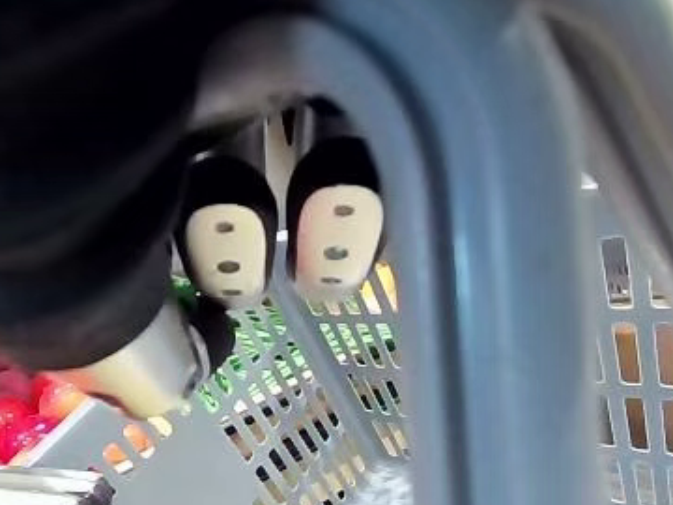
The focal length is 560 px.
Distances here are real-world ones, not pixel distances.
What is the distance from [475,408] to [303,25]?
0.039 m

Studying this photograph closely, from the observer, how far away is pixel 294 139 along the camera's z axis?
100 mm

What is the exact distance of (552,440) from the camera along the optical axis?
0.053 m

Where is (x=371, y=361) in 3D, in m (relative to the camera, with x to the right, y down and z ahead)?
(0.021, 0.069, 0.360)

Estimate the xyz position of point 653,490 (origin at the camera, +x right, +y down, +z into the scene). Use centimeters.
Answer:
(16.3, 12.6, 32.2)

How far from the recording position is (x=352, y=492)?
0.394m

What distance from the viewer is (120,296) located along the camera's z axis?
0.239 feet

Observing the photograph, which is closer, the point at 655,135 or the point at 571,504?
the point at 571,504

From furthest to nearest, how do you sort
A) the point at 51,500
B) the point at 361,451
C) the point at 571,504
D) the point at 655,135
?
the point at 361,451 → the point at 51,500 → the point at 655,135 → the point at 571,504

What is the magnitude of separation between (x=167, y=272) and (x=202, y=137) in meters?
0.023

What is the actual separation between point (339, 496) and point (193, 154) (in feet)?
1.201

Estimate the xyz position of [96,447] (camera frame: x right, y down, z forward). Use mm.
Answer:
(-123, 101, 268)

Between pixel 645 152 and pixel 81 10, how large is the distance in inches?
2.74

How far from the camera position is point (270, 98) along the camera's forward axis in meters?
0.064

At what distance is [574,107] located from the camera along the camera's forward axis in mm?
57

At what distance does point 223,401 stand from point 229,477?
0.047 m

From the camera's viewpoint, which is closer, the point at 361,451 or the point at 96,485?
the point at 96,485

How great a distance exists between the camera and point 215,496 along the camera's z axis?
317mm

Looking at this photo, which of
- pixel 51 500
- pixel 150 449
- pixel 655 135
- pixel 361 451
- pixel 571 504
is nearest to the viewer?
pixel 571 504

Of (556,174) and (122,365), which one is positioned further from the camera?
(122,365)

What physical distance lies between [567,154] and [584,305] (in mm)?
13

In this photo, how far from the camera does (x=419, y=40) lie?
5.4cm

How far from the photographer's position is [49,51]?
5.0 centimetres
